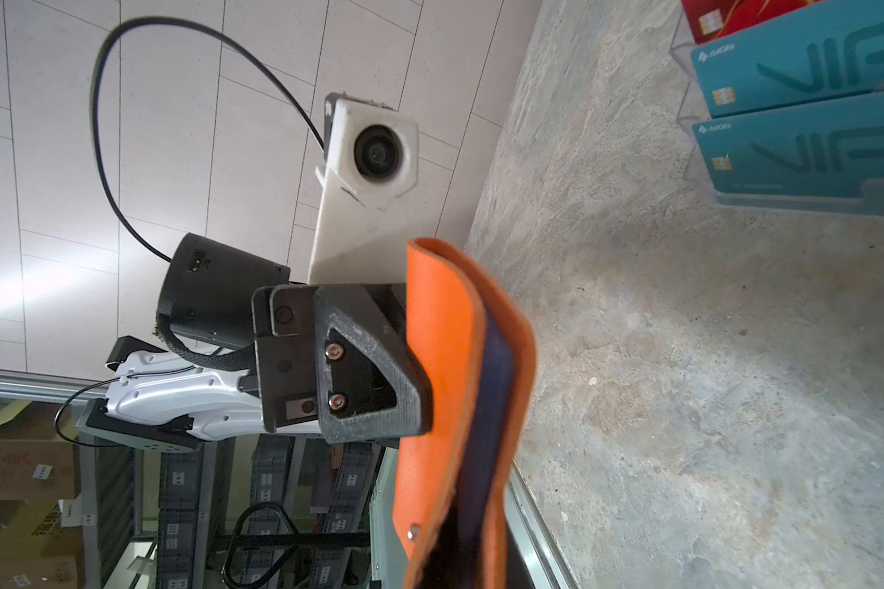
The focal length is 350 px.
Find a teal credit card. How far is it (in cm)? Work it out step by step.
Pixel: (813, 149)
Endpoints: (798, 105), (812, 195)
Size in pixels = sqrt((812 - 798)**2 + (195 - 105)**2) = 91 px
Actual size ~ 4.4 cm
Depth = focal length * actual size / size in pixels = 350 * 4.4 / 91 = 16.9 cm
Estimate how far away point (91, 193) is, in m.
0.560
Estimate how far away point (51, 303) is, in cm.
60.1
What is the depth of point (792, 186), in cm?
17.9
